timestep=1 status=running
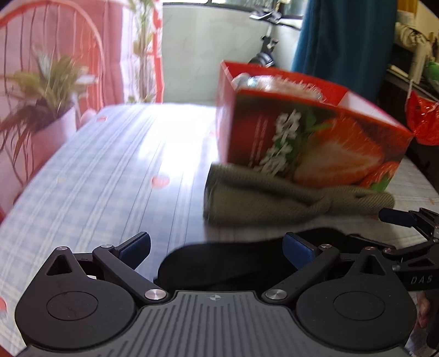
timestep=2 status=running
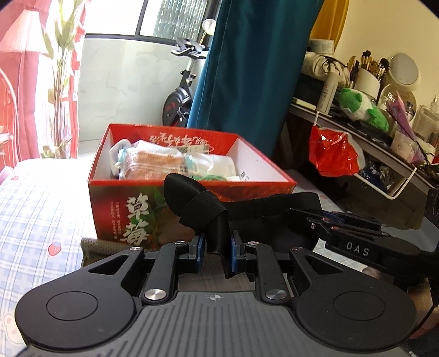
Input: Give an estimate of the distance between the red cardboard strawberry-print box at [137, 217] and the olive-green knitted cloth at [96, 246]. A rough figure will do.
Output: 7 centimeters
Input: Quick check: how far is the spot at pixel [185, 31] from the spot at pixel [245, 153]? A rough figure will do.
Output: 219 centimeters
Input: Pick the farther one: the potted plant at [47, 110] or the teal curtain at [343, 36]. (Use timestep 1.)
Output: The teal curtain
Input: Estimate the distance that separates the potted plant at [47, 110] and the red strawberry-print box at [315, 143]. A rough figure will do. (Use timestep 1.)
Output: 44 centimeters
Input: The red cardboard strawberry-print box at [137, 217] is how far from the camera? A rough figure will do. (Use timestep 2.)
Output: 25 centimeters
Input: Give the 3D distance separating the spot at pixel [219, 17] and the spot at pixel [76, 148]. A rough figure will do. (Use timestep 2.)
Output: 89 centimeters
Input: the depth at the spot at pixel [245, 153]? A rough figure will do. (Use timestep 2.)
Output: 45 centimeters
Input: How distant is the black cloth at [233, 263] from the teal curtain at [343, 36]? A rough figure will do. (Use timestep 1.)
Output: 60 centimeters
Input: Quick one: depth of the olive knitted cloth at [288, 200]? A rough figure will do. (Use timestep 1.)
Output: 23 centimeters
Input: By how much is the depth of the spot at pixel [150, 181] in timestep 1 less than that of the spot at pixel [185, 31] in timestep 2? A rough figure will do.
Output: 156 centimeters
